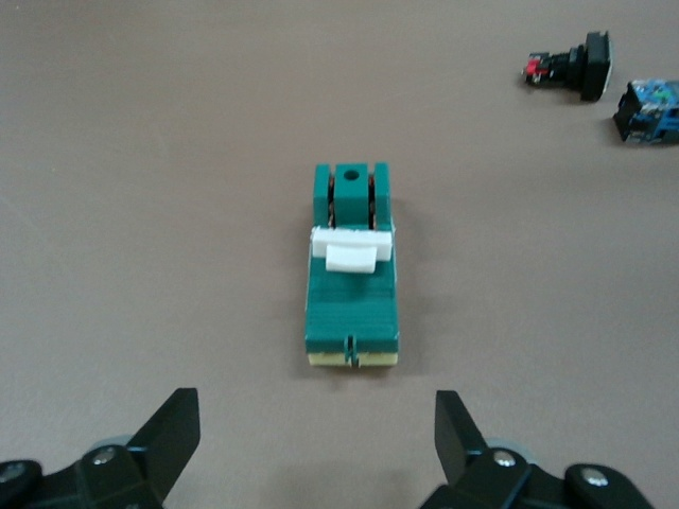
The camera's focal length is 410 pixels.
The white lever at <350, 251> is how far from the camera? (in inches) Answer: 7 inches.
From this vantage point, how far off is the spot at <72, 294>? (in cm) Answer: 24 centimetres.
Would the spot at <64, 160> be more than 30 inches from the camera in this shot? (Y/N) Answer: N.
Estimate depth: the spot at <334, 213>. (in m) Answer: 0.22 metres.
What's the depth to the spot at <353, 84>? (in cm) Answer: 37 centimetres.
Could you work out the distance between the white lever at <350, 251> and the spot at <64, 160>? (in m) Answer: 0.27 metres.
